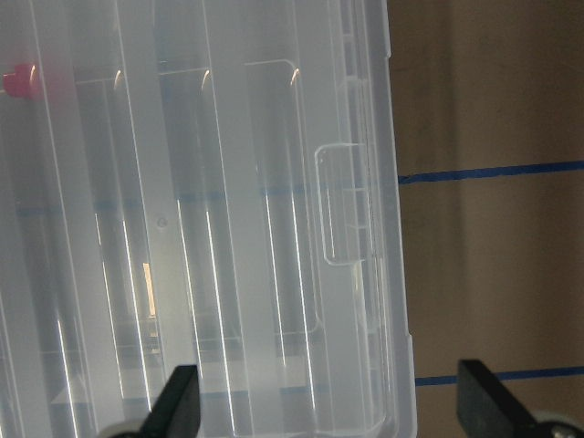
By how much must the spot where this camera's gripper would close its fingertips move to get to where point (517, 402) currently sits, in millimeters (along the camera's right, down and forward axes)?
(49, -7, -45)

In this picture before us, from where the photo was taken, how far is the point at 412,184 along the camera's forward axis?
475 millimetres

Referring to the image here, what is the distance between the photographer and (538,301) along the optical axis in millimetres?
486

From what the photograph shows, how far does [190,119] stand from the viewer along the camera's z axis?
17.89 inches

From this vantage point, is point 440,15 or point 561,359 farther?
point 561,359

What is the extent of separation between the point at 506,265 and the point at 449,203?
98 mm

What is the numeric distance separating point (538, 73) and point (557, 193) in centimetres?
13.4

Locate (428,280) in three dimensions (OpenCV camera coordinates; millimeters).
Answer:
(154, 71, 486)

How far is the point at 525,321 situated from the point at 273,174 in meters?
0.335

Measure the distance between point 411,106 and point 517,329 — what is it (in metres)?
0.285

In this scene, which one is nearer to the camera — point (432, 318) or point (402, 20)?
point (402, 20)

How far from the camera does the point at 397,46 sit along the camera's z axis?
1.503 feet

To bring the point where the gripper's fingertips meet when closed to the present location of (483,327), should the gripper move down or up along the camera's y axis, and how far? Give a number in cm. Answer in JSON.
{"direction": "down", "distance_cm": 6.8}

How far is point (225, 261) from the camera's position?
0.471m

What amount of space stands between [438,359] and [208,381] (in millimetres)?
268

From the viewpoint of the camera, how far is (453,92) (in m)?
0.462

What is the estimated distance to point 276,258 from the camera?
1.543 ft

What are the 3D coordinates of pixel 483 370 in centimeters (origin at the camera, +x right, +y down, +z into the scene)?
(6.0, 4.8, 13.5)

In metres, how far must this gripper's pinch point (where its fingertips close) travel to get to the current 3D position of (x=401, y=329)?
0.186

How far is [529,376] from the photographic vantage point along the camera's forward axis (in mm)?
496

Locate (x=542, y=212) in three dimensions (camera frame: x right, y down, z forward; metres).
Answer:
(0.279, -0.008, 0.475)

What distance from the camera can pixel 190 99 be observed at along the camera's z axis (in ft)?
1.482

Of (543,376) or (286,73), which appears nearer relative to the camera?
(286,73)

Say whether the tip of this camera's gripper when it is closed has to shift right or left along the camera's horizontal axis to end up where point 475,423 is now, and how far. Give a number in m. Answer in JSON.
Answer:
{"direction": "right", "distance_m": 0.044}

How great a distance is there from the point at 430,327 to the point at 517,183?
0.621 feet
